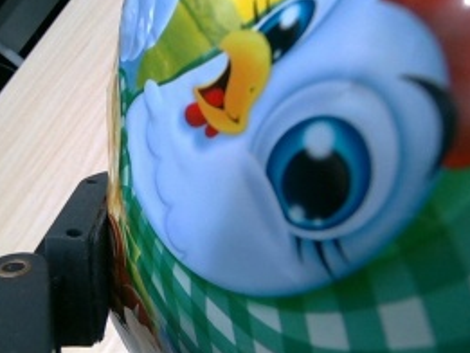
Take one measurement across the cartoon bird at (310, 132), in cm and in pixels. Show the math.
Actual size ≈ 5.1 cm
Edge pixels: (161, 240), (437, 41)
Size in pixels = √((437 − 161)² + (240 − 41)²) = 340 px
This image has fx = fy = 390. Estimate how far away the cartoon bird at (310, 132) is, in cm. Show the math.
Distance from the camera = focal length × actual size ÷ size in pixels = 390 × 5.1 ÷ 340 = 5.8 cm
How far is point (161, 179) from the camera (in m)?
0.072
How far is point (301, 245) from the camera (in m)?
0.056
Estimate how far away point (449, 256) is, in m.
0.046
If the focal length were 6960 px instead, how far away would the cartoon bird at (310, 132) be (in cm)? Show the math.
Distance from the camera = focal length × actual size ÷ size in pixels = 6960 × 5.1 ÷ 340 = 104.4 cm
